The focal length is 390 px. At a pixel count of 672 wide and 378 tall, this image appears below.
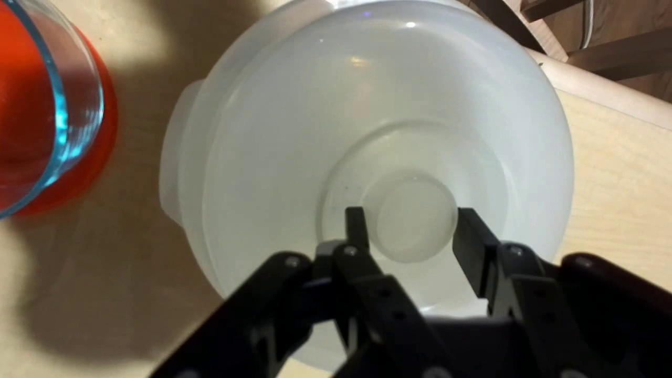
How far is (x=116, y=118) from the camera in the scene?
0.277 m

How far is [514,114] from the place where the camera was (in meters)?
0.169

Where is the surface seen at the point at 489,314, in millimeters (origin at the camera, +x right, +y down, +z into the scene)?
(53, 44, 136)

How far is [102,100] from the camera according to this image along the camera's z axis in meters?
0.255

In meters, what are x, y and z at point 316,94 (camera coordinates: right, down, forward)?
(-0.009, -0.039, 0.158)

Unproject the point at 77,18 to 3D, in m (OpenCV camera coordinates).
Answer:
(-0.177, -0.116, 0.260)

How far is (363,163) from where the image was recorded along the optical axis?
16.6 cm

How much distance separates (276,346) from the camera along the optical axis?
0.106 meters

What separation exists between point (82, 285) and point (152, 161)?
0.379ft

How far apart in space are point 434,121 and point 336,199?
0.177ft

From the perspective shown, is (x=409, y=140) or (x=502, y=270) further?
(x=409, y=140)

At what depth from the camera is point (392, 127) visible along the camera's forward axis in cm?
16.4

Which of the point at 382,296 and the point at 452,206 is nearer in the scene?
the point at 382,296

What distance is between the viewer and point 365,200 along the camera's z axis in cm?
16.7

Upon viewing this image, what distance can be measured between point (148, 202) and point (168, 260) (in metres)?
0.050

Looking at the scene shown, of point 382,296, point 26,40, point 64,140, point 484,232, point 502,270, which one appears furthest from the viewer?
point 26,40

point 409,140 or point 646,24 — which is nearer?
point 409,140

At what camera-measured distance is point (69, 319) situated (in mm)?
309

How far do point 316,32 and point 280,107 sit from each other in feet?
0.107

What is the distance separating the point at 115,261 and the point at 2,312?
9.3cm

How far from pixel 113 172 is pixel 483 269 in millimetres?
270

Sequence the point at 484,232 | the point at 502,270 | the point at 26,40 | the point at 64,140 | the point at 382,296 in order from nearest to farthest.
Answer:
the point at 382,296 → the point at 502,270 → the point at 484,232 → the point at 64,140 → the point at 26,40

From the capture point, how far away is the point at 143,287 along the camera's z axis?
0.312 meters
